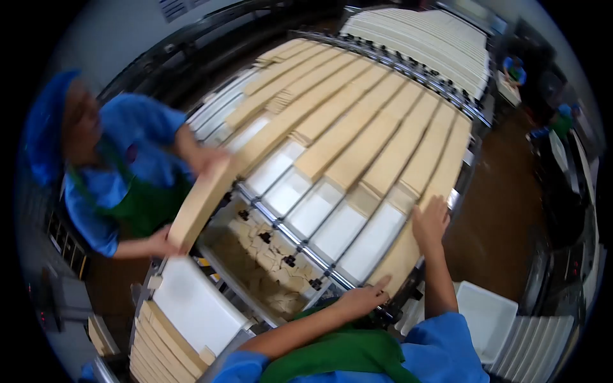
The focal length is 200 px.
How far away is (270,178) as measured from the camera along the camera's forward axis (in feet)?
2.01

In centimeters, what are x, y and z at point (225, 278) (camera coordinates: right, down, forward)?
(-43.6, 39.3, 85.7)

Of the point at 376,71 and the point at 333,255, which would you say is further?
the point at 376,71

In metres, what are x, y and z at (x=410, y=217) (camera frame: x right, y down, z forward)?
(0.270, 0.048, 0.495)

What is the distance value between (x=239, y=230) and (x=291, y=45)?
41.51 inches

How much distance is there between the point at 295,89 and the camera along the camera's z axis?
69.4 cm

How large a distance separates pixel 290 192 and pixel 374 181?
247 millimetres

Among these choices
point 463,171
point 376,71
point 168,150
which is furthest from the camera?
point 376,71

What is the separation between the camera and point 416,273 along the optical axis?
48.1 cm

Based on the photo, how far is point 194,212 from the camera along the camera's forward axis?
0.46 meters

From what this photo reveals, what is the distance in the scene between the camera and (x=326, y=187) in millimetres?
584

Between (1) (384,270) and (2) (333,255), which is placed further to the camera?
(2) (333,255)

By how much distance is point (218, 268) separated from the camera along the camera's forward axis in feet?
2.89

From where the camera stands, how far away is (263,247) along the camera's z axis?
0.98m

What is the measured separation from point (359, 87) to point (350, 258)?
61.3cm

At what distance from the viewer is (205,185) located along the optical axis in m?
0.47

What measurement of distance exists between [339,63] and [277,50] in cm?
37.0

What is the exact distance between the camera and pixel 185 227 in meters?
0.47

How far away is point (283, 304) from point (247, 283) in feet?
0.71

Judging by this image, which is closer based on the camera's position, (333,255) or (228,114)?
(333,255)

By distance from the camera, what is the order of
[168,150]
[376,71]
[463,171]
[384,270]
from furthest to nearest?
[376,71] → [463,171] → [168,150] → [384,270]

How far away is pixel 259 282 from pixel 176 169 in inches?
25.72

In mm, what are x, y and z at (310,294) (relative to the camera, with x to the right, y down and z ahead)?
(-14, 487, 923)
